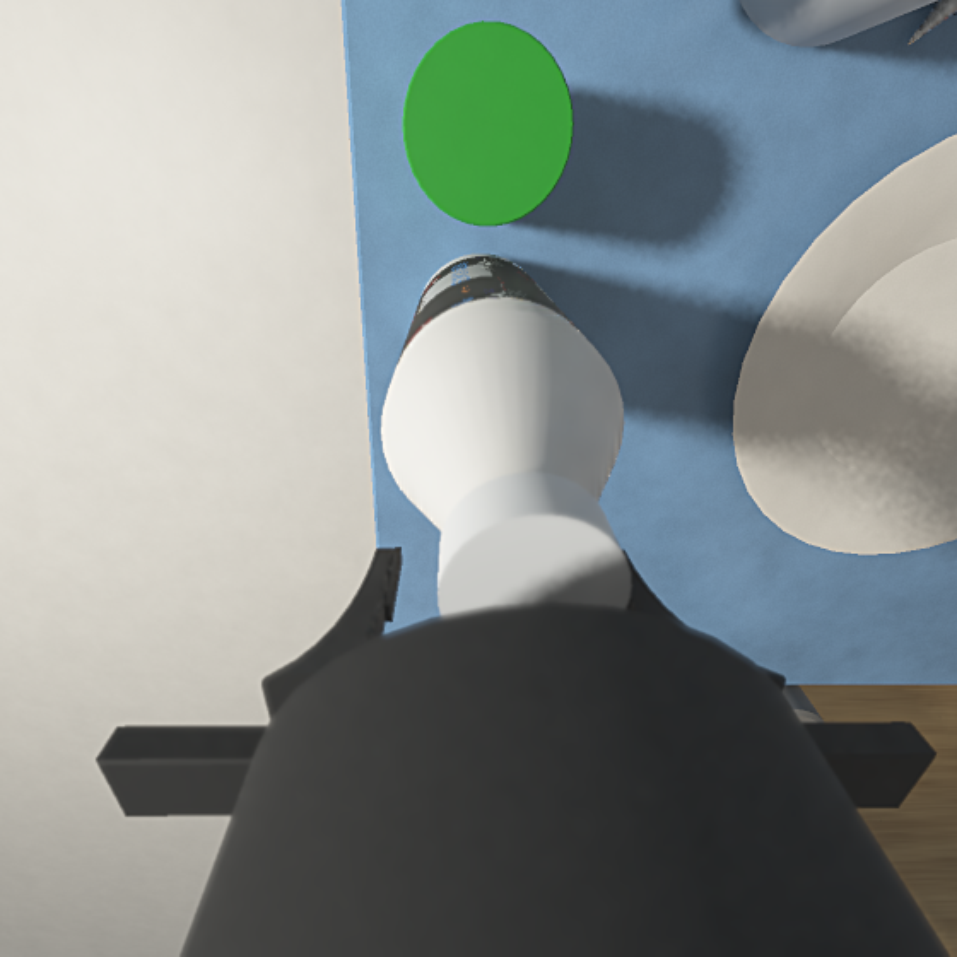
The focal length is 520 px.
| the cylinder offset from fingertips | left by 0.0 in, then up by 3.7 in, then forward by 3.5 in |
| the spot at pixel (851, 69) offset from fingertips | right by 6.0 in, then up by 4.8 in, then forward by 6.4 in |
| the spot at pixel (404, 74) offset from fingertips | left by 1.2 in, then up by 4.6 in, then forward by 6.3 in |
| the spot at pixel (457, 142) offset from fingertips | left by 0.4 in, then up by 3.5 in, then forward by 3.5 in |
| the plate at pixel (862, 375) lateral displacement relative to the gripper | right by 7.9 in |
